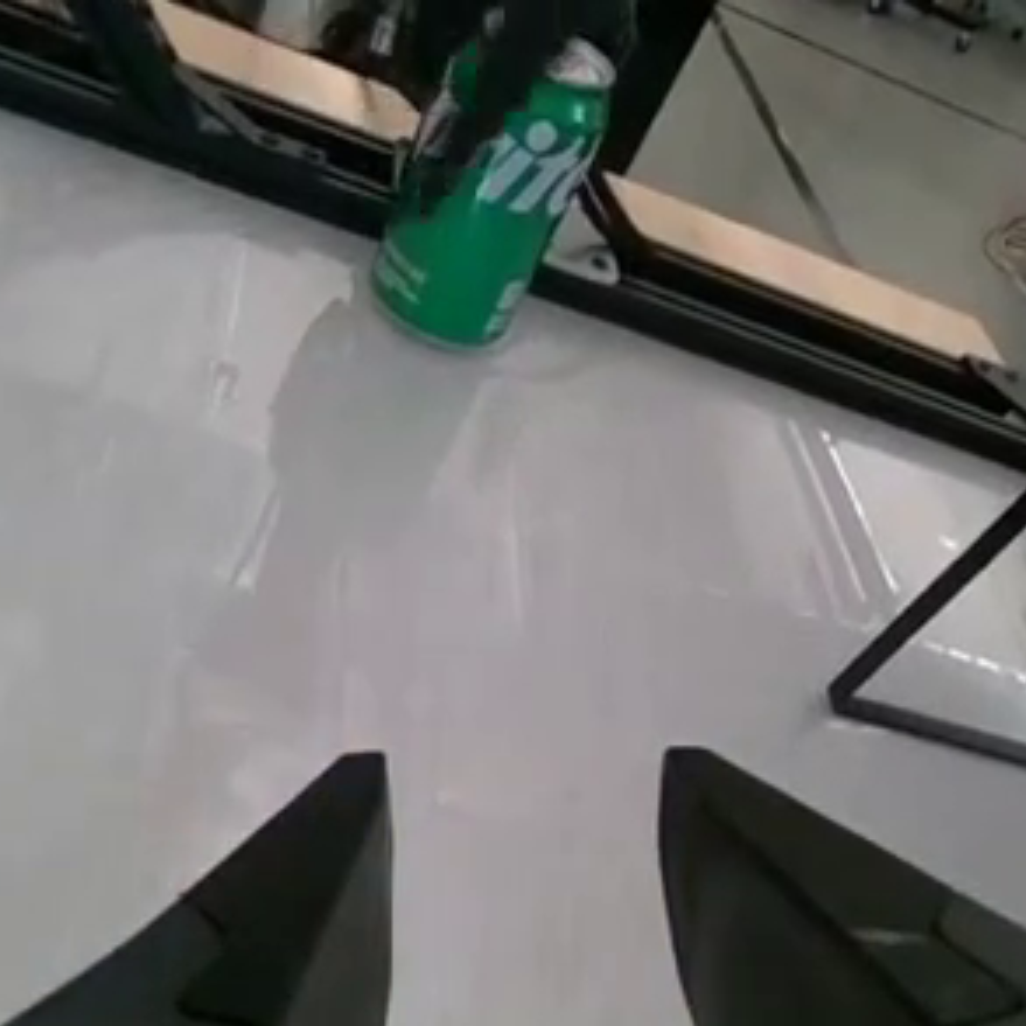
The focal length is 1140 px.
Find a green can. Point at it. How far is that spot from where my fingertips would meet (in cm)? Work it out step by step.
Where the fingertips would meet: at (527, 823), depth ≈ 10.9 cm
Green can: at (463, 250), depth ≈ 46.9 cm
Ahead = object depth − fingertip depth = 46.9 − 10.9 = 36.0 cm
Right of the fingertips ≈ 0.9 cm
Down from the fingertips ≈ -17.5 cm
Distance = √(ahead² + right² + down²) = √(36.0² + 0.9² + (-17.5)²) = 40.0 cm
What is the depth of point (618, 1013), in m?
0.305
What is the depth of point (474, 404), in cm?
48.1
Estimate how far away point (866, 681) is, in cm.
41.6
